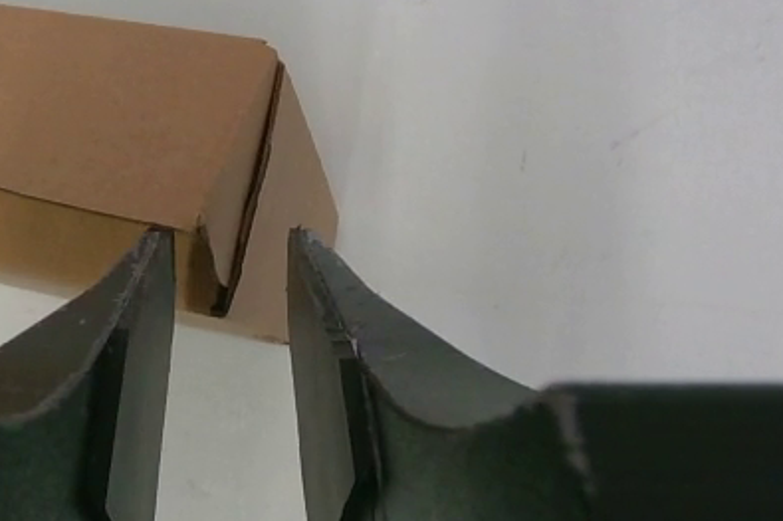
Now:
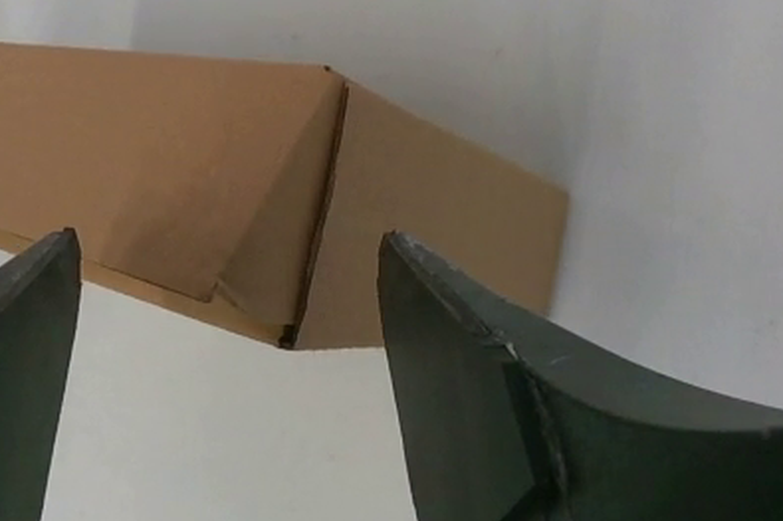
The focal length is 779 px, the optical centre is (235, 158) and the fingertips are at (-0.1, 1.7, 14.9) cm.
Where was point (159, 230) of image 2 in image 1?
[111, 168]
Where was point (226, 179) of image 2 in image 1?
[182, 125]
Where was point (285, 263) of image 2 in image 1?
[231, 221]
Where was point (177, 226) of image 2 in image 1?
[133, 165]
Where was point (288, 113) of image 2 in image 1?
[237, 75]
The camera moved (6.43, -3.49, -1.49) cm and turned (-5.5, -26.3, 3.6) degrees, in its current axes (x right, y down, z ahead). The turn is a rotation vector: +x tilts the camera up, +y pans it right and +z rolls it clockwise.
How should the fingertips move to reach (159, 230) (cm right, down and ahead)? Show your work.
Match in image 1: (111, 168)
Lens distortion: small
Without the rotation = (111, 168) rotated by (5.5, 26.3, -3.6) degrees = (476, 87)
Shift in x = 476 − 159 = 317 px
Pixels from centre = 476 − 235 = 241 px
Depth = (focal length × move right − pixels from centre × move ahead) / shift = (779 × 6.43 − 241 × (-1.49)) / 317 = (5008.97 − (-359.09)) / 317 = 5368.06 / 317 = 16.9 cm
Right of the camera = (x − centre x) × depth / focal length = (159 − 235) × 16.9 / 779 = -1.6 cm
Down from the camera = (y − centre y) × depth / focal length = (230 − 158) × 16.9 / 779 = 1.6 cm
From the fingertips = (right, down, depth) − fingertips = (-1.6, 1.6, 16.9) − (-0.1, 1.7, 14.9) = (-1.5, -0.1, 2.0) cm
Between the fingers? maybe
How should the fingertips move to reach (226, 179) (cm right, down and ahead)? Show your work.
Match in image 1: (182, 125)
Lens distortion: small
Without the rotation = (182, 125) rotated by (5.5, 26.3, -3.6) degrees = (553, 34)
Shift in x = 553 − 226 = 327 px
Pixels from centre = 553 − 235 = 318 px
Depth = (focal length × move right − pixels from centre × move ahead) / shift = (779 × 6.43 − 318 × (-1.49)) / 327 = (5008.97 − (-473.82)) / 327 = 5482.79 / 327 = 16.8 cm
Right of the camera = (x − centre x) × depth / focal length = (226 − 235) × 16.8 / 779 = -0.2 cm
Down from the camera = (y − centre y) × depth / focal length = (179 − 158) × 16.8 / 779 = 0.5 cm
From the fingertips = (right, down, depth) − fingertips = (-0.2, 0.5, 16.8) − (-0.1, 1.7, 14.9) = (-0.1, -1.2, 1.9) cm
Between the fingers? no
